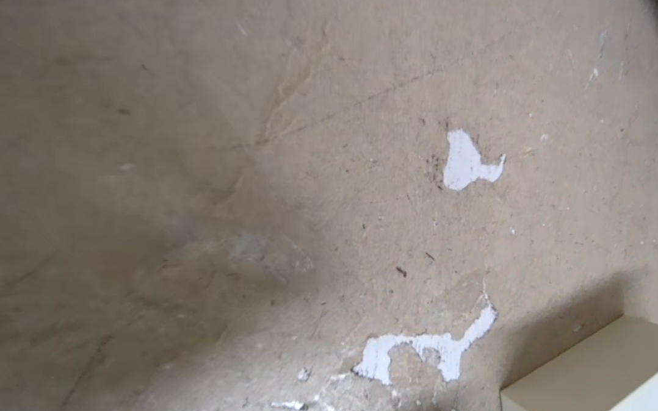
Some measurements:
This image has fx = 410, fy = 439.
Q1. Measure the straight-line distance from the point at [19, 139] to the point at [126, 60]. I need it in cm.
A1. about 2.8 cm

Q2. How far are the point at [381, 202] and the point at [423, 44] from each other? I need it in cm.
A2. about 5.3 cm

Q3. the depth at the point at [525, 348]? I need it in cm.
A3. about 16.7 cm

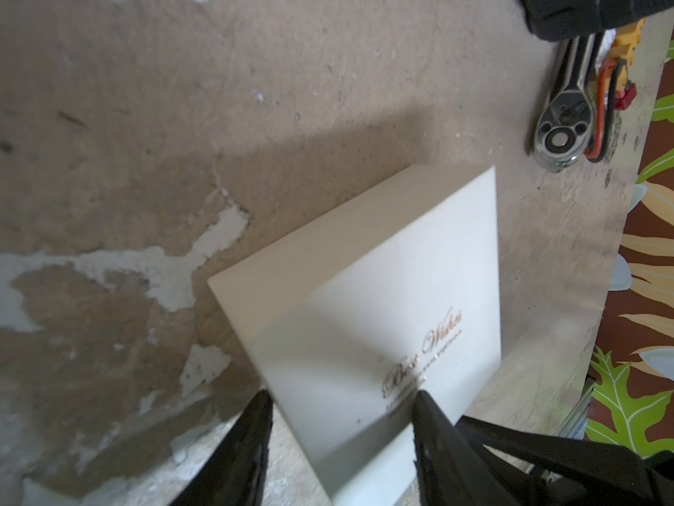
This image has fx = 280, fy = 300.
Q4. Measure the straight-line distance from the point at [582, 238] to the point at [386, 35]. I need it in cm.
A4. about 30.1 cm

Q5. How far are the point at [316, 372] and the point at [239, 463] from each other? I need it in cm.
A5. about 2.8 cm

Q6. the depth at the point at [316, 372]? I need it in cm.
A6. about 6.9 cm

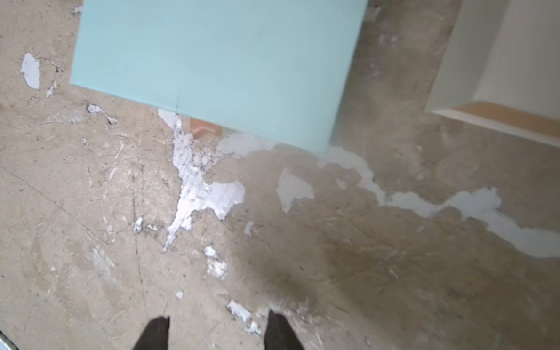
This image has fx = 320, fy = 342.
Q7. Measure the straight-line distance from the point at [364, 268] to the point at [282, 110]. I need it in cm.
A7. about 7.3 cm

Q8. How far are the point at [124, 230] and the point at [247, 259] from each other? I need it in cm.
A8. about 6.1 cm

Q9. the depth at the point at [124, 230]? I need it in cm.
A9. about 14.3 cm

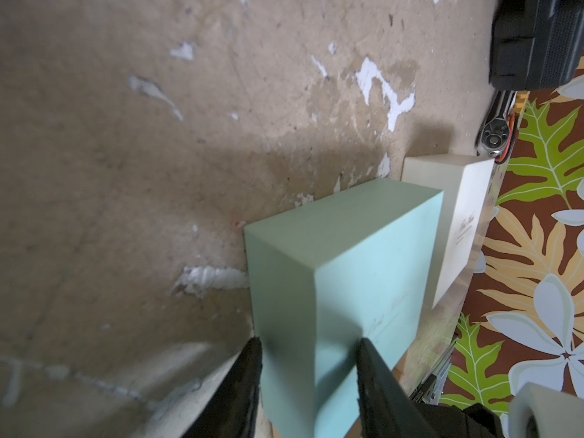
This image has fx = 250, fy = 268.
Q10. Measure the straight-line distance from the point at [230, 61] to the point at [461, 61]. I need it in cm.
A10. about 20.3 cm

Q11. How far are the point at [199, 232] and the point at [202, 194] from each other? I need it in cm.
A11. about 1.1 cm

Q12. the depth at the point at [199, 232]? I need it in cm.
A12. about 7.8 cm

